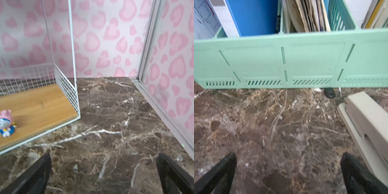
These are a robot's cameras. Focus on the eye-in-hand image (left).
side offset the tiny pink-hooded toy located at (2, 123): 19.2 cm left
